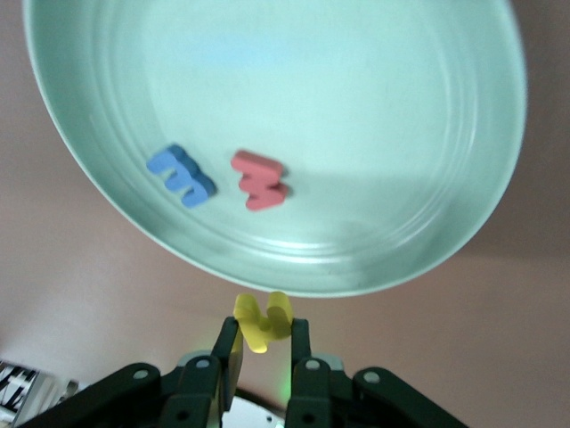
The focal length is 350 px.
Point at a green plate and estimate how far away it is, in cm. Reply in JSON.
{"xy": [427, 241], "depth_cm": 16.5}
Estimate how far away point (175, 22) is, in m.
0.139
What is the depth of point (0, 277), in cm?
40.4
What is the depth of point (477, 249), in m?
0.189
